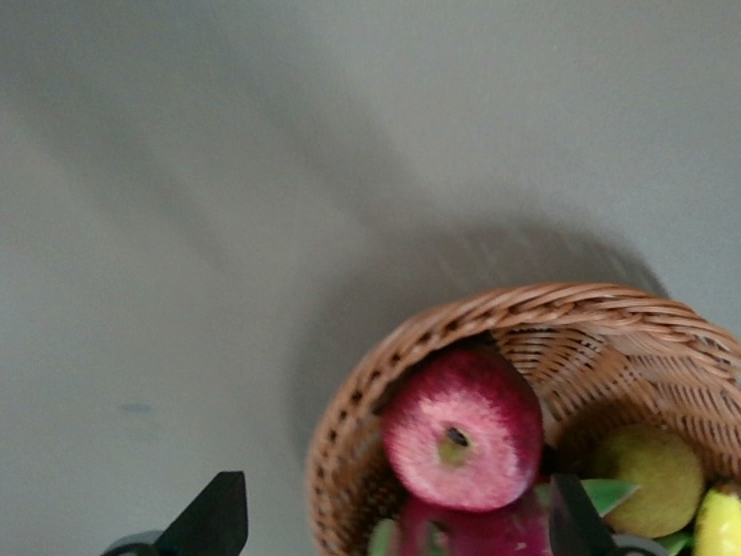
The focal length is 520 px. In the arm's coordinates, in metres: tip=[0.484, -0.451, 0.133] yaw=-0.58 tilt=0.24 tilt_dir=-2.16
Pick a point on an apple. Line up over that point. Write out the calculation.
Apple: pixel (461, 431)
Where the gripper would land: (406, 406)
Error right in the picture ~ 0.023 m
Error up in the picture ~ -0.010 m
Picture right, in the arm's axes = (cos(yaw), sin(yaw)) = (cos(-0.58), sin(-0.58)) = (0.836, -0.548)
Picture up, in the arm's axes = (-sin(yaw), cos(yaw)) = (0.548, 0.836)
Move = error right * picture right + error up * picture up = 0.023 * (0.836, -0.548) + (-0.010) * (0.548, 0.836) = (0.014, -0.021) m
Goal = tip + move = (0.484, -0.451) + (0.014, -0.021) = (0.498, -0.472) m
Distance to move = sqrt(0.014**2 + (-0.021)**2) = 0.025 m
Lined up before the move (within 0.02 m)? 0.025 >= 0.02, so no
